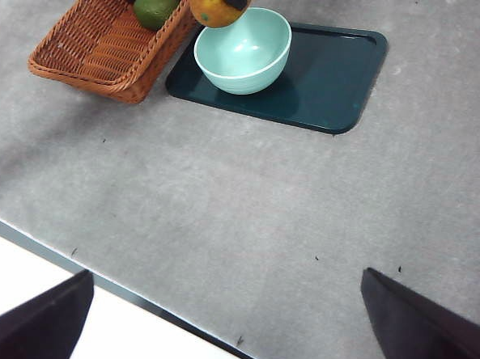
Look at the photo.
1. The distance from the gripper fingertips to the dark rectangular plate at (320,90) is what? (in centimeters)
38.1cm
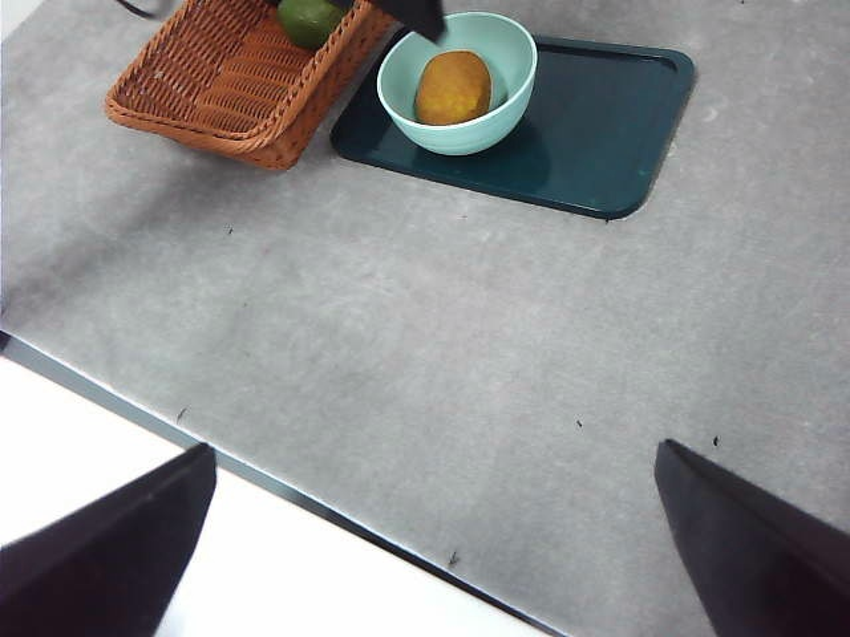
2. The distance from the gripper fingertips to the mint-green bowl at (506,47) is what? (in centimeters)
42.4cm
